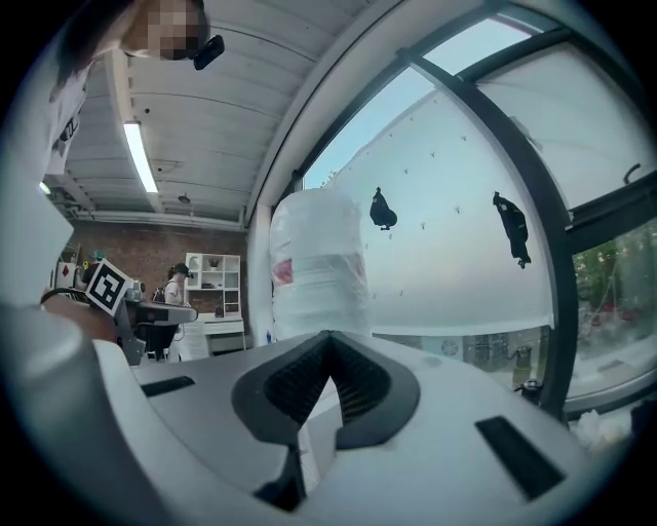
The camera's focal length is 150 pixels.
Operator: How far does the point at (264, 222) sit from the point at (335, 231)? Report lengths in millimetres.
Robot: Straight line: 2453 millimetres.
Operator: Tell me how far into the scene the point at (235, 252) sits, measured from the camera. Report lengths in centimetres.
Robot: Looks like 305.7 centimetres.
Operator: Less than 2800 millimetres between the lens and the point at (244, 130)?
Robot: yep
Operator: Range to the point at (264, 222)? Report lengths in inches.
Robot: 96.6 inches, roughly.
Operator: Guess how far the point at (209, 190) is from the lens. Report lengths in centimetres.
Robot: Close to 220.0 centimetres.
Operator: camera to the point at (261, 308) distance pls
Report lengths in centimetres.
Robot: It's roughly 213.8 centimetres from the lens.
